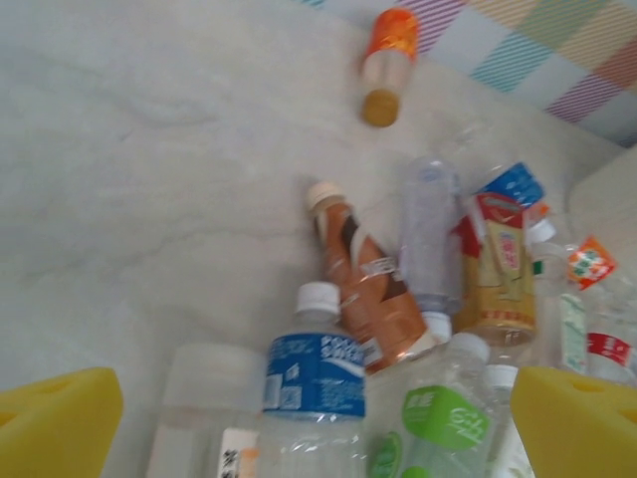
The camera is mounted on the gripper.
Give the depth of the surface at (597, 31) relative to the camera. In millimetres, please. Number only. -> 555
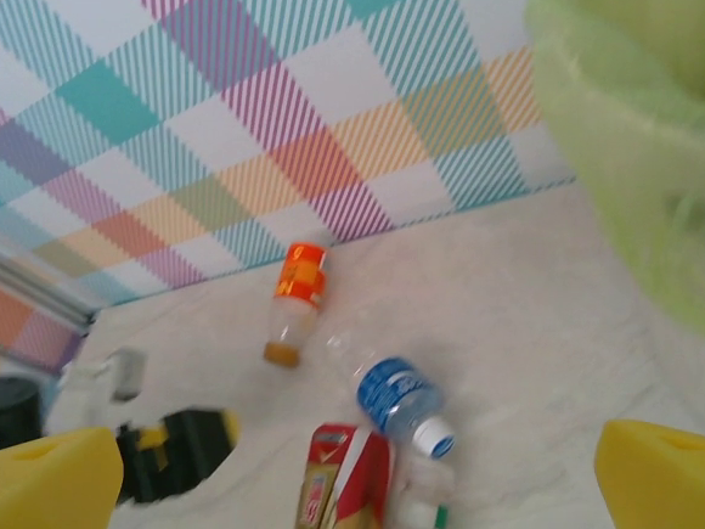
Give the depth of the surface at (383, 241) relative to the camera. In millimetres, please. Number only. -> 627
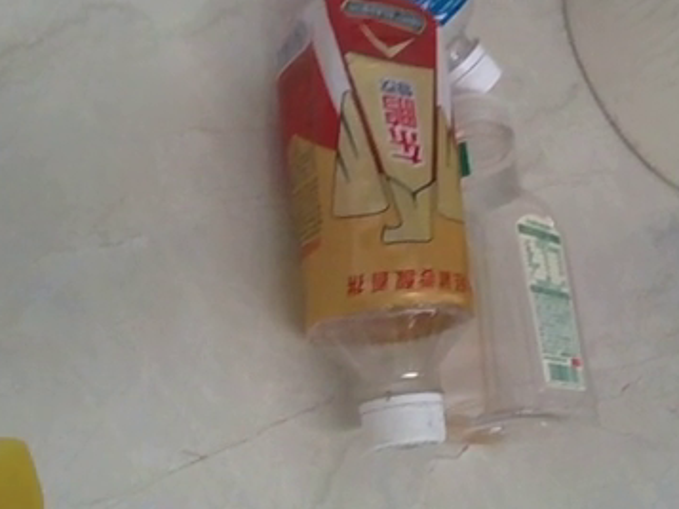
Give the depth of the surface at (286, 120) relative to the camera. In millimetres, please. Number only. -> 313
